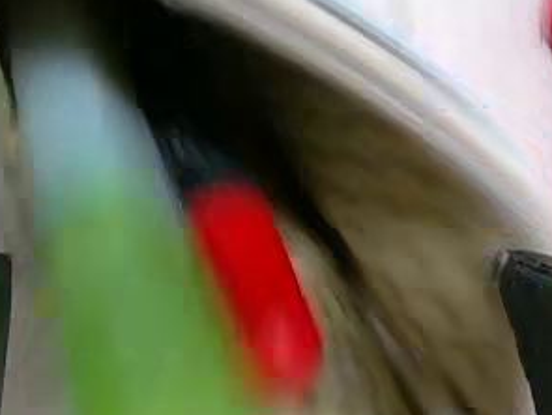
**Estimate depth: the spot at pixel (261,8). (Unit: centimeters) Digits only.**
8.7

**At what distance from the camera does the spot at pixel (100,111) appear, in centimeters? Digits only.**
9.9

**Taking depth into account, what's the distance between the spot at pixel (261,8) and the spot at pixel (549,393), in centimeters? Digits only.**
5.9

